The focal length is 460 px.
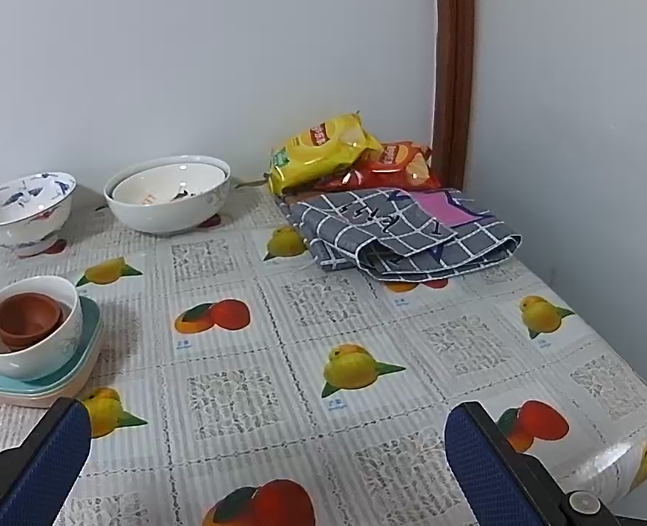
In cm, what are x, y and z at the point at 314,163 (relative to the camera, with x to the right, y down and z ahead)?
(-1.2, -15.4, 70.0)

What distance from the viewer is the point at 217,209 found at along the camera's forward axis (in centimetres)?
65.5

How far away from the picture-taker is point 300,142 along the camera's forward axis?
73.1 cm

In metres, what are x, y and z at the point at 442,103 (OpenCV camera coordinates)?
(0.240, -0.312, 0.845)

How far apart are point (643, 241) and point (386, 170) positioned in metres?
0.406

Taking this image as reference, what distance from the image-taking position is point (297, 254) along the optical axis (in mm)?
605

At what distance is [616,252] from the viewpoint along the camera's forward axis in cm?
55.5

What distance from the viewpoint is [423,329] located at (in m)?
0.484

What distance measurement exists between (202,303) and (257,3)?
19.72 inches

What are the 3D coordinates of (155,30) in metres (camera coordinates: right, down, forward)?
(-0.257, -0.376, 0.627)

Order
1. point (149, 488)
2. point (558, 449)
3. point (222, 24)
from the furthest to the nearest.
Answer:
point (222, 24)
point (558, 449)
point (149, 488)

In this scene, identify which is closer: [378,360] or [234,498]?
[234,498]

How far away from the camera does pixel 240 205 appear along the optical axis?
722mm

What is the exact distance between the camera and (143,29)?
61.9 centimetres

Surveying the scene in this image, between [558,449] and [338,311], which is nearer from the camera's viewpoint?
[558,449]

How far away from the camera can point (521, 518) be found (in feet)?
0.246

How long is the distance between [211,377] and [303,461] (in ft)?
0.421

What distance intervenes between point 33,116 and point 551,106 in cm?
83.0

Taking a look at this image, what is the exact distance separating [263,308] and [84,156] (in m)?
0.444

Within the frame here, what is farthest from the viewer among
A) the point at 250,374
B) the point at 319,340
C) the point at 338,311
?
the point at 338,311

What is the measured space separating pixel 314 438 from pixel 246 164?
0.561 meters

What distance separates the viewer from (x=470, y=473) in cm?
10.0

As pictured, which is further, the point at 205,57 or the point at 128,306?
the point at 205,57
